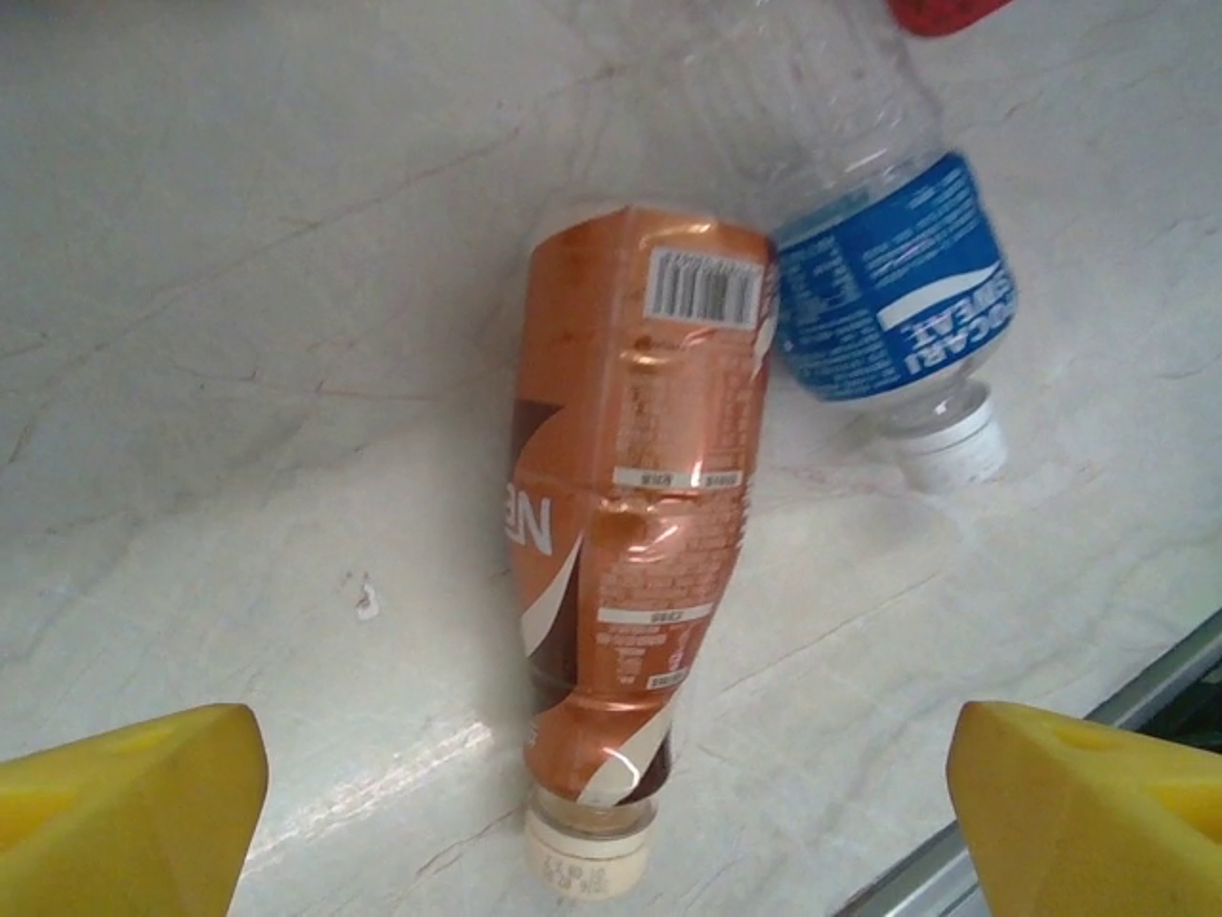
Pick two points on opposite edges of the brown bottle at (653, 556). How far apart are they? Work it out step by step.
Real span ≈ 5.2 cm
Endpoints: (508, 542), (736, 565)
Span in pixels = √((736 − 508)² + (565 − 542)²) = 229 px
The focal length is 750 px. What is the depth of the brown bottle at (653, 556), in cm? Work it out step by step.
Distance = focal length × real span / span in pixels = 750 × 5.2 / 229 = 17.0 cm
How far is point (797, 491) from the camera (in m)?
0.243
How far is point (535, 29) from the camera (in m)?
0.202
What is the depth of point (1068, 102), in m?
0.302
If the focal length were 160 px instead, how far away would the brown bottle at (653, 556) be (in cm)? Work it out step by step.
Distance = focal length × real span / span in pixels = 160 × 5.2 / 229 = 3.6 cm
